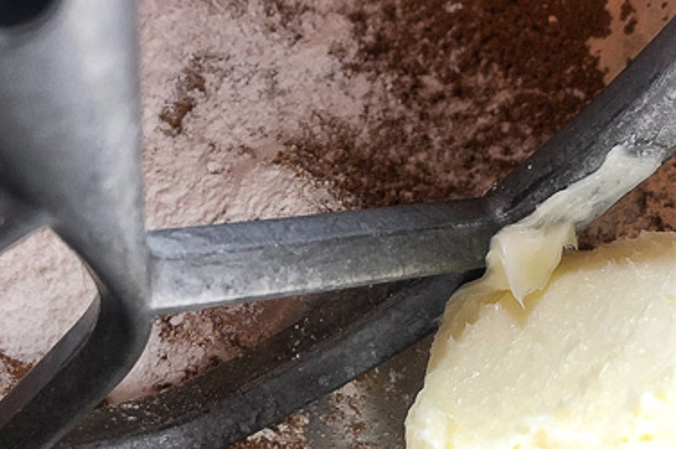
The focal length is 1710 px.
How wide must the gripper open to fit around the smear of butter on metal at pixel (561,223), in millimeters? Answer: 7 millimeters
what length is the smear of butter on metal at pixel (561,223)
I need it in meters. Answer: 0.03 meters
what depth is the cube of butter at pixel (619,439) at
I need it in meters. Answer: 0.20 meters
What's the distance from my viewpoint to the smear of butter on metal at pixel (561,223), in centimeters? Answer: 22 centimeters
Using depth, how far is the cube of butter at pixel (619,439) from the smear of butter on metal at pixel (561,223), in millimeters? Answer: 34 millimeters
